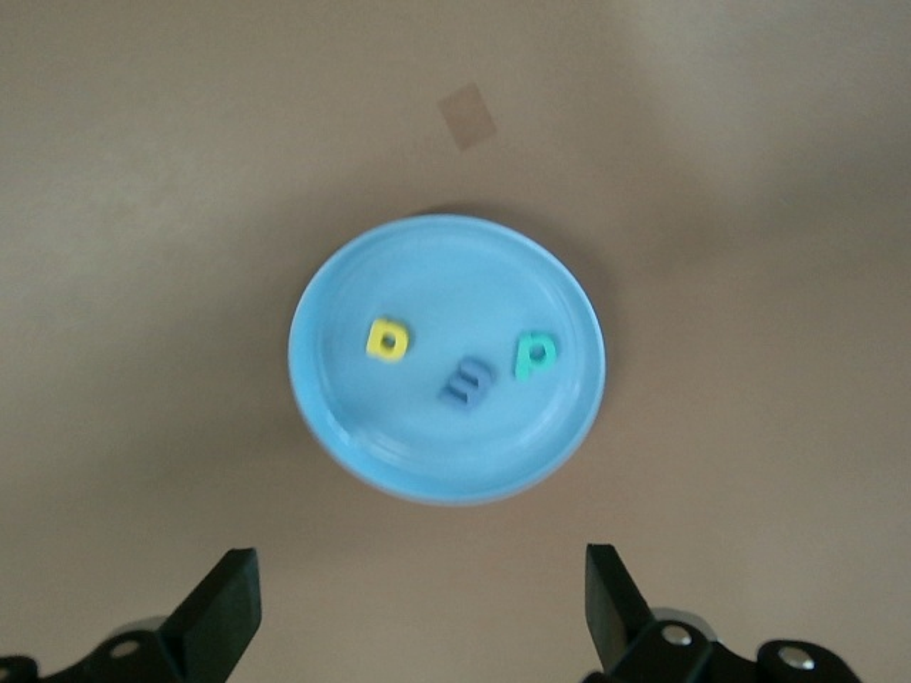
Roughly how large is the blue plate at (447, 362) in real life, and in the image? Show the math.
Physical span ≈ 19.7 cm
Edges: (289, 359), (604, 359)
Span in pixels = 604 − 289 = 315 px
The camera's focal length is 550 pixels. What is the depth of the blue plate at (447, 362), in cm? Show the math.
Depth = focal length × physical span ÷ span in pixels = 550 × 19.7 ÷ 315 = 34.4 cm
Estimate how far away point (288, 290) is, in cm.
35.4
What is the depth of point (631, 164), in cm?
31.4
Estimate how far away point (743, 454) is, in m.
0.387
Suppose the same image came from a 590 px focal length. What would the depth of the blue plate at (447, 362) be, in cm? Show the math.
Depth = focal length × physical span ÷ span in pixels = 590 × 19.7 ÷ 315 = 36.9 cm
